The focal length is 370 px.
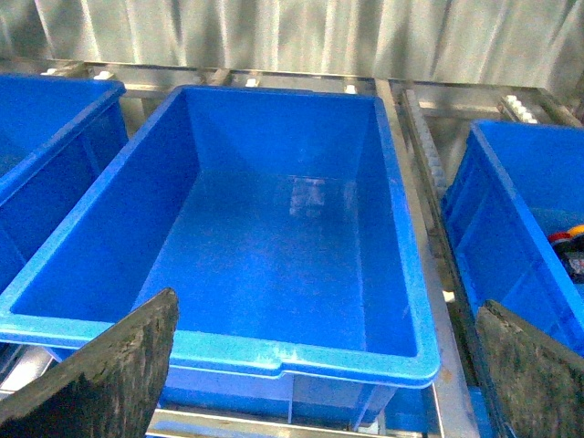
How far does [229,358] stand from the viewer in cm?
24.6

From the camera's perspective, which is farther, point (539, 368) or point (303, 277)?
point (303, 277)

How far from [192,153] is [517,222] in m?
0.543

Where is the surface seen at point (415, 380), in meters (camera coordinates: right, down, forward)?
(0.083, 0.105, 0.243)

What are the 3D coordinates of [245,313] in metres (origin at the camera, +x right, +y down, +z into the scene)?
(-0.061, 0.118, 0.483)

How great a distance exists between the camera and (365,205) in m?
0.593

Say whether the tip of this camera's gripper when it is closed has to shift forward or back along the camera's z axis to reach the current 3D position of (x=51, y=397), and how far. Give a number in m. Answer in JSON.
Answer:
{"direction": "back", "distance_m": 0.041}

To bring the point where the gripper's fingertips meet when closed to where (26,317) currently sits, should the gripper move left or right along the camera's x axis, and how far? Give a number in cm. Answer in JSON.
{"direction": "left", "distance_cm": 21.0}

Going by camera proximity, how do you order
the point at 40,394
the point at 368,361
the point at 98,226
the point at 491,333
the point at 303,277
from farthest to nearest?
the point at 303,277 → the point at 98,226 → the point at 368,361 → the point at 491,333 → the point at 40,394

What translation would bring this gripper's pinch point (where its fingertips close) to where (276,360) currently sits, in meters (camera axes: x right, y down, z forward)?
(-0.019, 0.071, 0.143)

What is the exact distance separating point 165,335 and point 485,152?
0.548m

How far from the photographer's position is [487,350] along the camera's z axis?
0.309 ft

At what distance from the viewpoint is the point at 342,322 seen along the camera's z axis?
0.476 meters

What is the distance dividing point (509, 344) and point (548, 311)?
33.2cm

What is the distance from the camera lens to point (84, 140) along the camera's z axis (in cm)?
54.0

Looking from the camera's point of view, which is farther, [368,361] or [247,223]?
[247,223]

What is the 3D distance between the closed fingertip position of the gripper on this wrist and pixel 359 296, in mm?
426

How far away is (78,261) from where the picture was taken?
1.170 feet

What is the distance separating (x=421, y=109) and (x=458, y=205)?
0.396 meters

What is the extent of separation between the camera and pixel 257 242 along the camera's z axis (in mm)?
591

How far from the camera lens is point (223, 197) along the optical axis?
0.682m

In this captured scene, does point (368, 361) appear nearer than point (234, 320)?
Yes

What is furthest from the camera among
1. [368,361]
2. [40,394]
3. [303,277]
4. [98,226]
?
[303,277]

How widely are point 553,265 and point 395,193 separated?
0.577 ft

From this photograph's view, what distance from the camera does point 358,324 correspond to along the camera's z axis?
1.555ft

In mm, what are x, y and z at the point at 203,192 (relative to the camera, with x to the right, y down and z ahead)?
(-168, -61, 693)
